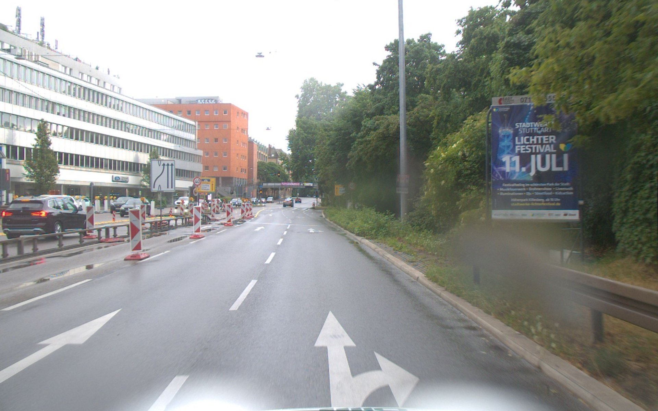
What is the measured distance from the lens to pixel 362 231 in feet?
78.6

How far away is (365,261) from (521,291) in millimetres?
6658

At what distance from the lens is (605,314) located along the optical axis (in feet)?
17.6

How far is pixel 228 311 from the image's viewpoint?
25.3ft

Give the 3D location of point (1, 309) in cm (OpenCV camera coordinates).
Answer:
(-466, 144, 777)

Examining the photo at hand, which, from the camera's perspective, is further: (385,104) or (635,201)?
(385,104)

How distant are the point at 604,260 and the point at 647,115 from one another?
157 inches

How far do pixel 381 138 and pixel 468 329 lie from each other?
23.8 metres

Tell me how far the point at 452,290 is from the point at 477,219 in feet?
21.7

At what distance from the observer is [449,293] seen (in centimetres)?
902

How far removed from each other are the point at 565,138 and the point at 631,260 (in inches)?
106

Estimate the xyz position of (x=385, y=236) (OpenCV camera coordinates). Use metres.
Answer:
(2.03, 1.29, 21.87)

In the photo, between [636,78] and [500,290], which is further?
[500,290]

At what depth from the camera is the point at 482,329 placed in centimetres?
691

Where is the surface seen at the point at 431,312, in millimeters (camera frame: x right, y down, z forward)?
(1374, 1484, 7783)

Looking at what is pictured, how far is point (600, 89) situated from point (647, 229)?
16.1ft

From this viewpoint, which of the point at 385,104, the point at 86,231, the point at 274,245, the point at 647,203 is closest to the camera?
the point at 647,203

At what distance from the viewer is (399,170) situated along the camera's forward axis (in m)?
30.6

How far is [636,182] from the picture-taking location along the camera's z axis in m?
10.9

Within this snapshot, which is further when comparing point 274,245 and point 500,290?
point 274,245

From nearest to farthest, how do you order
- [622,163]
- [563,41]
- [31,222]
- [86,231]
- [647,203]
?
[563,41] → [647,203] → [622,163] → [31,222] → [86,231]

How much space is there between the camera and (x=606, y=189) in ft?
48.2

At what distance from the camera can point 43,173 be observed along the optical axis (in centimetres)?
6470
